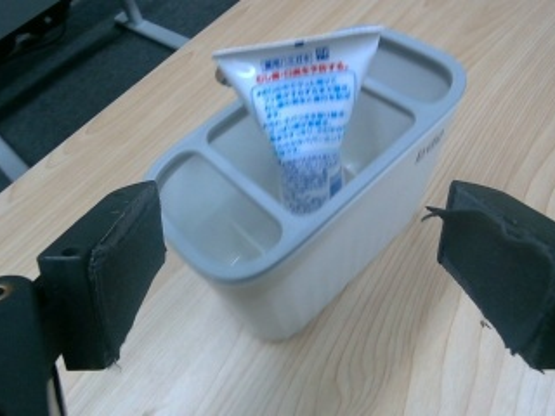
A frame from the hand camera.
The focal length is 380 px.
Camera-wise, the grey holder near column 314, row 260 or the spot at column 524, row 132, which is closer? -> the grey holder near column 314, row 260
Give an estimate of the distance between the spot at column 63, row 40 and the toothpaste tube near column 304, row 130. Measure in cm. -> about 193.6 centimetres
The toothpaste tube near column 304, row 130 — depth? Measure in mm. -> about 153 millimetres
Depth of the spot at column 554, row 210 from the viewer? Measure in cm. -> about 25.0 centimetres
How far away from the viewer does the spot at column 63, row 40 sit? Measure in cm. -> about 166.5 centimetres
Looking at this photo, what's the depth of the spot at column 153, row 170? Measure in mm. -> about 167 millimetres
